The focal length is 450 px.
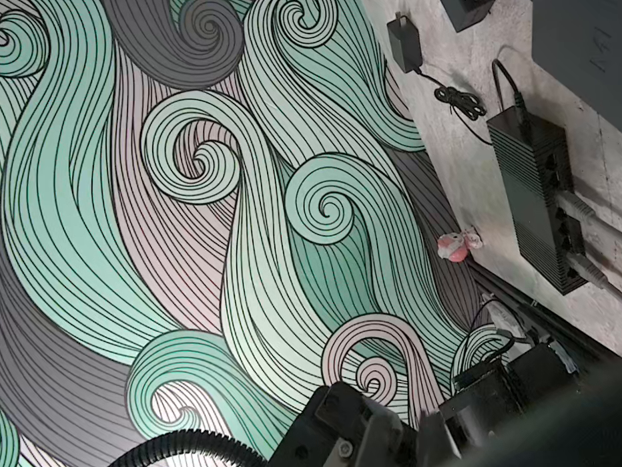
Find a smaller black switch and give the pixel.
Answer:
(544, 195)

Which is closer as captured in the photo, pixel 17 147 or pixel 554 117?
pixel 554 117

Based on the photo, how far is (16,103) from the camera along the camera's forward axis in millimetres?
761

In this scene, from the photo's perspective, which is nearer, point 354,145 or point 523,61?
point 523,61

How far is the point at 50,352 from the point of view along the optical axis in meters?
0.82

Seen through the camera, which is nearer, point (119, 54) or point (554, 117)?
point (554, 117)

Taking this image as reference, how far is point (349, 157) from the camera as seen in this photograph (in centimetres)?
76.1

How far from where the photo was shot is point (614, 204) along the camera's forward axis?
0.26 meters

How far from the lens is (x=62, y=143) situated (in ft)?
2.52

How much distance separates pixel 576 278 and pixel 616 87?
205 mm

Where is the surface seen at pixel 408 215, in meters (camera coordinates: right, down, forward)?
(0.176, -0.030, 0.774)

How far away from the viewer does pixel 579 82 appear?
0.20 metres

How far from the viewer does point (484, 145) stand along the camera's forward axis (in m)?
0.44

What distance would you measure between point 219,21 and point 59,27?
22.8 cm

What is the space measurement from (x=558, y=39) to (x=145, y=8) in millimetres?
688

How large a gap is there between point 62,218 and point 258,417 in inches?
17.00

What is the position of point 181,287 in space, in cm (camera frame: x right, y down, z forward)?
(-19.6, 7.7, 80.2)

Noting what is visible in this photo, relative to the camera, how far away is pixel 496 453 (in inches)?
2.39
